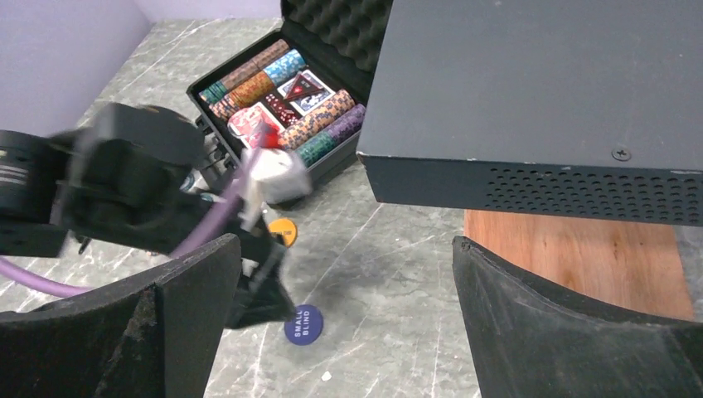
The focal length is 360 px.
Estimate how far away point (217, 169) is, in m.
0.566
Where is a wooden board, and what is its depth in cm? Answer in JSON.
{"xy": [611, 259], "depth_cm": 38.9}
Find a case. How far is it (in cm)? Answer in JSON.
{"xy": [332, 29], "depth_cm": 57.6}
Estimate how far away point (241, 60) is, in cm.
66.4
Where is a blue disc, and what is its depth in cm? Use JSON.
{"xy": [303, 327], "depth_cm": 43.1}
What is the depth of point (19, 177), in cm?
23.2
